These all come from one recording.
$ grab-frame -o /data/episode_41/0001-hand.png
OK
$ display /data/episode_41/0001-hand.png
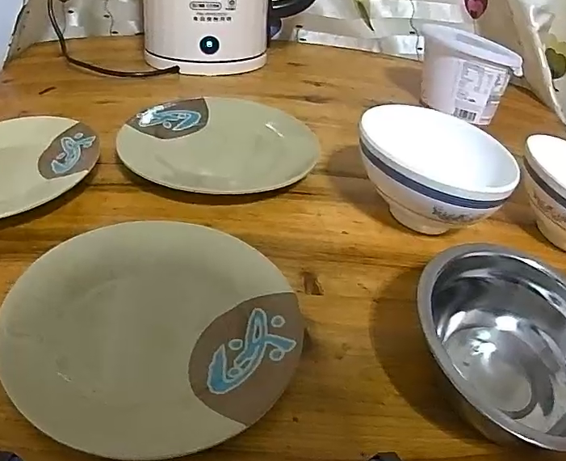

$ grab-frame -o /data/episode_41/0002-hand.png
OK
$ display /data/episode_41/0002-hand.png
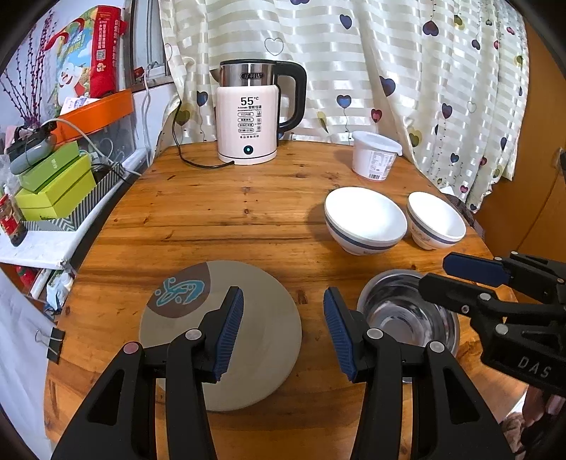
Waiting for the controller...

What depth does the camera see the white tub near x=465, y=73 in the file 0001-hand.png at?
49 cm
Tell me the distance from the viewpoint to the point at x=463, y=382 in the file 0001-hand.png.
19 cm
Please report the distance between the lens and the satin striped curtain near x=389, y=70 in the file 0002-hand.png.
42 cm
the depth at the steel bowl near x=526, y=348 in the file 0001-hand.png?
26 cm
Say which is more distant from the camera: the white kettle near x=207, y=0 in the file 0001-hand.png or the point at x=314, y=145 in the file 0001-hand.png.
the white kettle near x=207, y=0 in the file 0001-hand.png
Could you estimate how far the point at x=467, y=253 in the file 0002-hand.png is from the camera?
30 cm
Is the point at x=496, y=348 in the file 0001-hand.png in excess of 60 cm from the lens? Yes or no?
no
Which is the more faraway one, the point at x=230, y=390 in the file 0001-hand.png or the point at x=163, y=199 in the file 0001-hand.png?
the point at x=163, y=199 in the file 0001-hand.png
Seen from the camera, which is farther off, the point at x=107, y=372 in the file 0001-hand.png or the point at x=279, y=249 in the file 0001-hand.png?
the point at x=279, y=249 in the file 0001-hand.png
